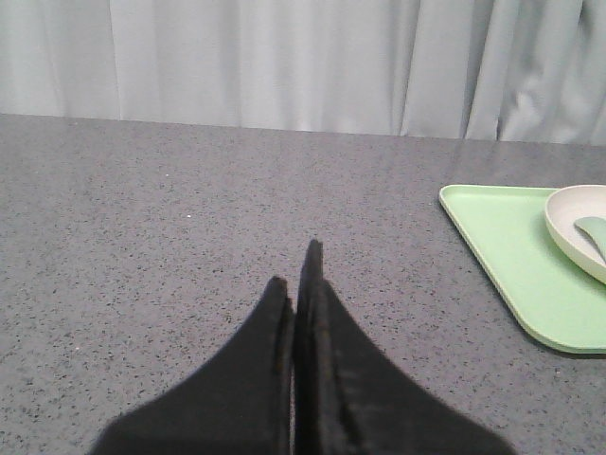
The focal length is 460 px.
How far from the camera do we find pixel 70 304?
36.5 cm

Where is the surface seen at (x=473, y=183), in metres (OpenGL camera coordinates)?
(0.225, 0.030, -0.616)

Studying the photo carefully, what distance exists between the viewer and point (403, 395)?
7.0cm

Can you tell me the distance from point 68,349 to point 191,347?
84 mm

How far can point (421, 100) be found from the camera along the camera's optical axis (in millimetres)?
727

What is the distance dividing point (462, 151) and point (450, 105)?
77mm

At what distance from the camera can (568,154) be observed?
0.742 metres

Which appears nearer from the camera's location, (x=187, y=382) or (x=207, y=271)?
(x=187, y=382)

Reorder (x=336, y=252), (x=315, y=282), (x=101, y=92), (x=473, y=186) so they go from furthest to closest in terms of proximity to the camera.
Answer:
1. (x=101, y=92)
2. (x=473, y=186)
3. (x=336, y=252)
4. (x=315, y=282)

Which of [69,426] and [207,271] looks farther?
[207,271]

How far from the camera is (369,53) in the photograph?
2.268 feet

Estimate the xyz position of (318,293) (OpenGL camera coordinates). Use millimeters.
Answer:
(3, -20, -108)

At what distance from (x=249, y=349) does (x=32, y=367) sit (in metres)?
0.296

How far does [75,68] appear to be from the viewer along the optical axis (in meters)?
0.676

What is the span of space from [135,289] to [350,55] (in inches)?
18.57

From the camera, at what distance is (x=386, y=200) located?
1.822ft

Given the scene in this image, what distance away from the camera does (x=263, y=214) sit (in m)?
0.506

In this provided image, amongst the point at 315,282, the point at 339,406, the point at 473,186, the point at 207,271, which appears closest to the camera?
the point at 339,406

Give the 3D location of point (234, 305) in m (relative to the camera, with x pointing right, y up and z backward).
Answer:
(-0.056, -0.080, -0.377)

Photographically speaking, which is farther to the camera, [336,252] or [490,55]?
[490,55]

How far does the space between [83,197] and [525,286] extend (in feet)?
1.493

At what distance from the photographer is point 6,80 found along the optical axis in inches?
26.70

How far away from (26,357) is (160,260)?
0.431 feet
